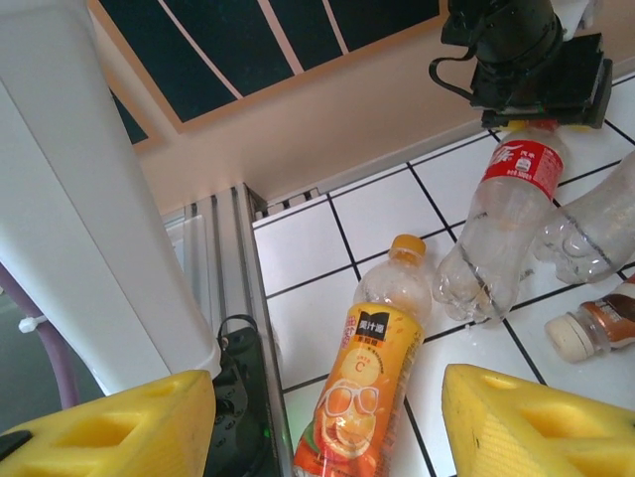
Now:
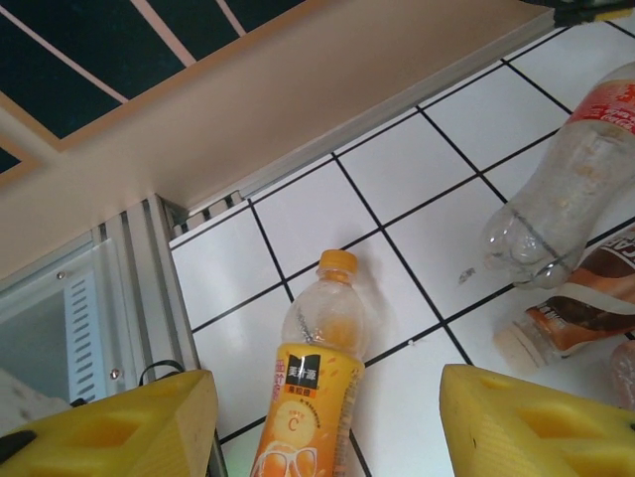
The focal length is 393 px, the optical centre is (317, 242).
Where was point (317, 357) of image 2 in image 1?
[387, 314]
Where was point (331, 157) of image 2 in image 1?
[406, 166]
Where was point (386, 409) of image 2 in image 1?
[439, 381]
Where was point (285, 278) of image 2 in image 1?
[355, 262]
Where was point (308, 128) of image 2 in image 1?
[385, 142]
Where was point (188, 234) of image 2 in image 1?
[269, 217]
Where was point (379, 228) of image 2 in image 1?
[446, 228]
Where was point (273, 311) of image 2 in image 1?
[341, 288]
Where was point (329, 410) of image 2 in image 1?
[392, 361]
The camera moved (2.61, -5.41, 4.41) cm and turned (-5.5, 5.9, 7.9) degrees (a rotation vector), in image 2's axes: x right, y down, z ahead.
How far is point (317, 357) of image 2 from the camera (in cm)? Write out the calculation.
Match in image 1: (387, 314)
Lens distortion: small
Corrected for the turn = (387, 314) rotated by (5.5, -5.9, -7.9) degrees = (352, 268)
Shift in y = 268 - 357 = -89 px
Pixels from centre = 268 - 242 = 26 px
Depth = (focal length · move down - pixels from centre · move ahead) / shift = (393 · (-5.41) - 26 · 4.41) / (-89) = (-2126.13 - 114.66) / (-89) = -2240.79 / (-89) = 25.2 cm
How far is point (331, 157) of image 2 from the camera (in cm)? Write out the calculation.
Match in image 1: (406, 166)
Lens distortion: small
Corrected for the turn = (406, 166) rotated by (5.5, -5.9, -7.9) degrees = (352, 119)
Shift in y = 119 - 157 = -38 px
Pixels from centre = 119 - 242 = -123 px
Depth = (focal length · move down - pixels from centre · move ahead) / shift = (393 · (-5.41) - (-123) · 4.41) / (-38) = (-2126.13 - (-542.43)) / (-38) = -1583.7 / (-38) = 41.7 cm
